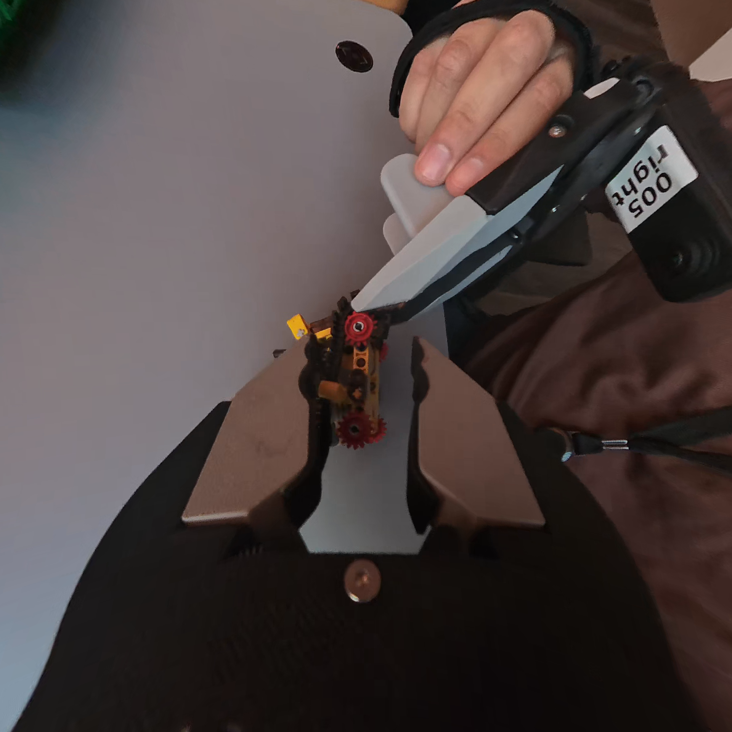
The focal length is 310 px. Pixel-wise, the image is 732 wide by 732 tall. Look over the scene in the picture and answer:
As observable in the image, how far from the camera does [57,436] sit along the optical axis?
16.2 centimetres

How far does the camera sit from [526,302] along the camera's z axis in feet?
3.981

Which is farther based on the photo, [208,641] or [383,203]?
[383,203]

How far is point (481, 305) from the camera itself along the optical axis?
1.104 meters

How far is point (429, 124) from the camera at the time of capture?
152 millimetres

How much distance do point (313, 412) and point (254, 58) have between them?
31.8 cm

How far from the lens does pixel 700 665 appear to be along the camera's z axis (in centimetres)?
18.8

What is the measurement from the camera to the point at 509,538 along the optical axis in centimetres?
6.0

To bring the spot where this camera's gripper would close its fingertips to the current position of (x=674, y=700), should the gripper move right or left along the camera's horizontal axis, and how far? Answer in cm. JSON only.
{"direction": "right", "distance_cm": 4.2}

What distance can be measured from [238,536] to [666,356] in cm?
28.5

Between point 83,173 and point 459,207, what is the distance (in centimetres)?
23.6

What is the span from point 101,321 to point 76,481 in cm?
8.9

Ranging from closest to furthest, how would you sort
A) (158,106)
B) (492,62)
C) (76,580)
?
(492,62) → (76,580) → (158,106)

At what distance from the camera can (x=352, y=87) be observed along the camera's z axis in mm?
273

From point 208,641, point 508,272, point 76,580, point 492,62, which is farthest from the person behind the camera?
point 508,272

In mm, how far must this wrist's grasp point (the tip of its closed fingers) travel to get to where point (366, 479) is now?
102

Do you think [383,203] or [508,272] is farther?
[508,272]

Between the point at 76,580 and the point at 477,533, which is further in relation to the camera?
the point at 76,580

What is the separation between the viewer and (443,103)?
0.144 metres

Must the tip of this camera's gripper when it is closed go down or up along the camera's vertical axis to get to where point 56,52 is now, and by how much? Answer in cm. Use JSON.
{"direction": "up", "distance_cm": 19.7}

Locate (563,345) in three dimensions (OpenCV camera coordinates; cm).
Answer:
(17.3, -1.8, 26.8)

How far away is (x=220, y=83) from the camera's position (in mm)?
237

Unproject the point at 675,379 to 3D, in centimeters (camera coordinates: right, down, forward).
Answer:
(21.1, 0.9, 20.9)

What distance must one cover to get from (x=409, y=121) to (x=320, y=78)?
167 millimetres

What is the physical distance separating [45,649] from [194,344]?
0.524 ft

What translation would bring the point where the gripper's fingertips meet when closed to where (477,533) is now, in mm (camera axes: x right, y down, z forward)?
(23, 49, -90)

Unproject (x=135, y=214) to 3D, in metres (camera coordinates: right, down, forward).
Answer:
(-0.149, -0.098, 0.199)
